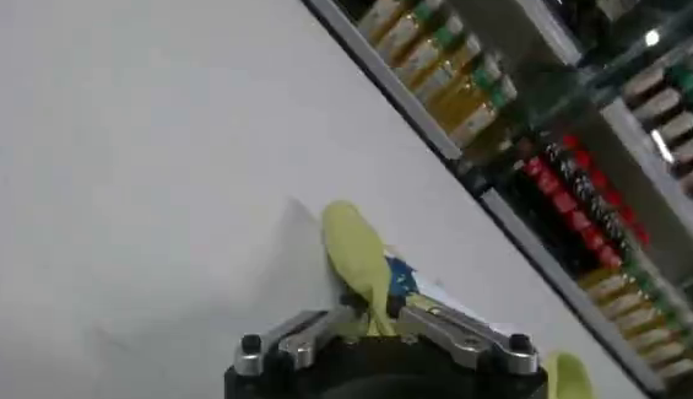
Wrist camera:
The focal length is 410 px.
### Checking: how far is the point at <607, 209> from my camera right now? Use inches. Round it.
Somewhere near 43 in.

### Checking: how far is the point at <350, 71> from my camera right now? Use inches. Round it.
Somewhere near 20 in.

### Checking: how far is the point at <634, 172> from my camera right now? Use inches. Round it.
Somewhere near 51 in.

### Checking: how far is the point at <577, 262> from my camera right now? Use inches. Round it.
Somewhere near 46 in.

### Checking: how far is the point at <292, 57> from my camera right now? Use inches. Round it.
Somewhere near 15 in.

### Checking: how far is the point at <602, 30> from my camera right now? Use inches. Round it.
Somewhere near 38 in.

